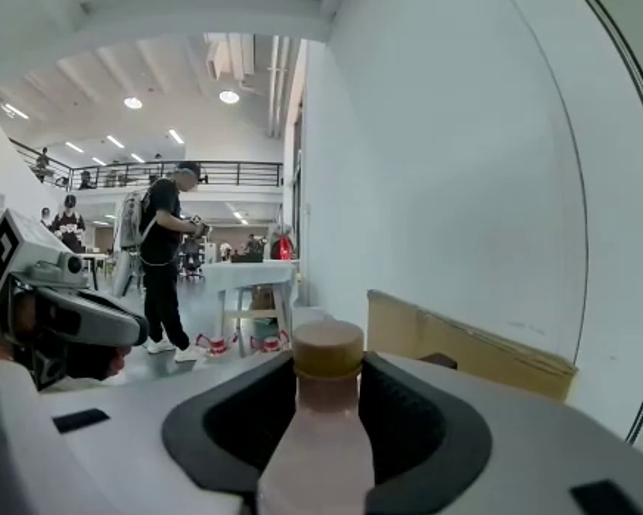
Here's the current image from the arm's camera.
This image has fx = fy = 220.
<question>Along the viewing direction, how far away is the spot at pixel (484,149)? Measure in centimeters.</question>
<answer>The camera is 30.1 cm from the spot at pixel (484,149).</answer>
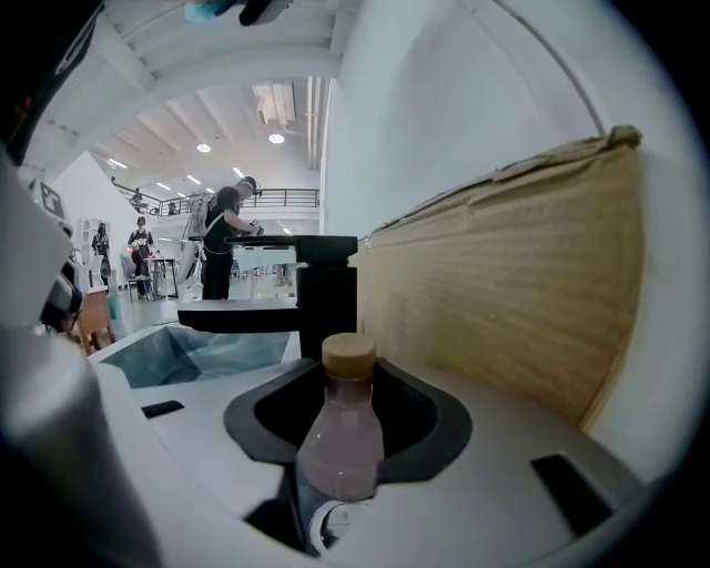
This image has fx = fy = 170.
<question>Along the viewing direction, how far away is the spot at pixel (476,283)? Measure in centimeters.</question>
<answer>The camera is 8.1 cm from the spot at pixel (476,283).</answer>
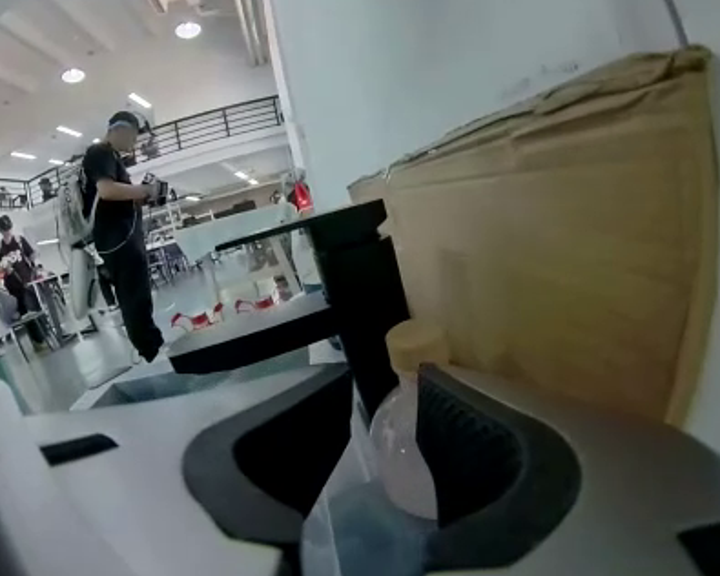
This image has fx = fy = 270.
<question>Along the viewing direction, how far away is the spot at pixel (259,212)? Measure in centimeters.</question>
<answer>The camera is 125.3 cm from the spot at pixel (259,212).</answer>
